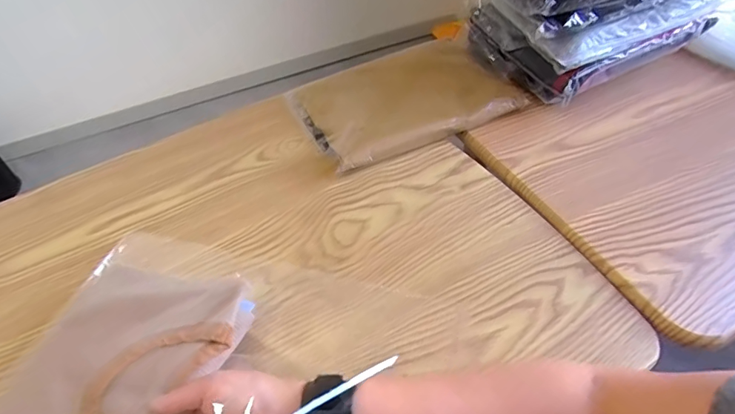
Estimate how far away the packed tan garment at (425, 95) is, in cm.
66.7
